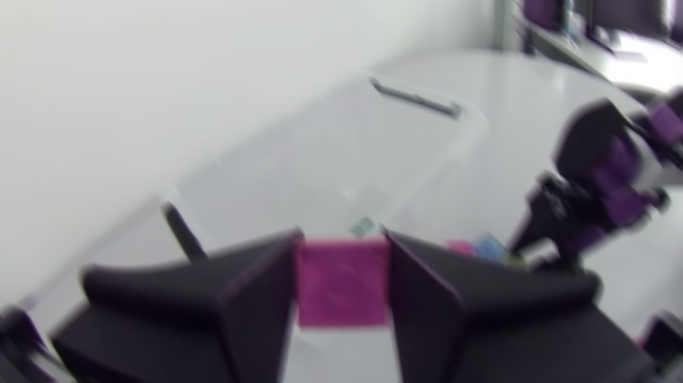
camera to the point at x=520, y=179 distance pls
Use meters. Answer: 0.420 m or so.
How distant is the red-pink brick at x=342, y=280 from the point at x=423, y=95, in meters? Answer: 0.273 m
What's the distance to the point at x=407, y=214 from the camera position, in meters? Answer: Close to 0.206 m.
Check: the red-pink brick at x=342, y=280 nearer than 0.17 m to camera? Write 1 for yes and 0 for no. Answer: 1
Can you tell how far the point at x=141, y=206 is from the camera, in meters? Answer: Roughly 0.490 m.
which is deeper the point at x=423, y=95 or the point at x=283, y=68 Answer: The point at x=283, y=68.
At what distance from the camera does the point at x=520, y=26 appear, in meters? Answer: 1.076 m, roughly.
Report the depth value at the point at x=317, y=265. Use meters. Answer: It's 0.095 m away.
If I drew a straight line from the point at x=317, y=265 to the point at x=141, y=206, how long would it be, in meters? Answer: About 0.550 m apart.
